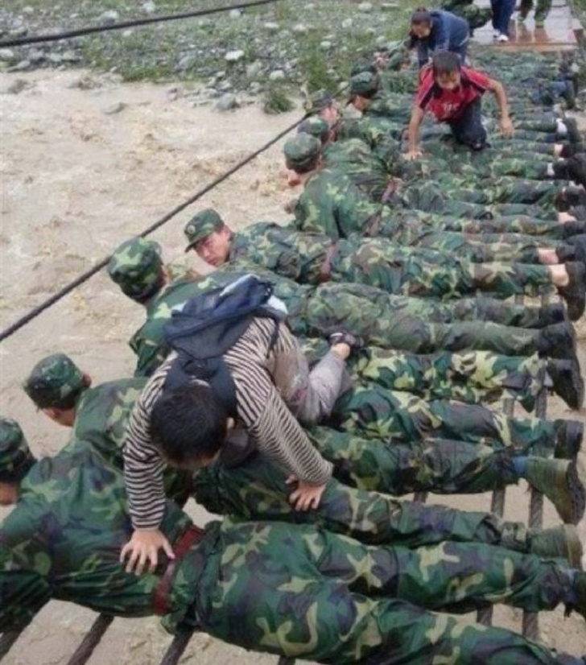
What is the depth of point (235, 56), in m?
12.344
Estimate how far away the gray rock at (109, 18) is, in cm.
1466.0
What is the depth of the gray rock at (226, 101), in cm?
1114.8
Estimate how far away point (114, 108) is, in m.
11.508
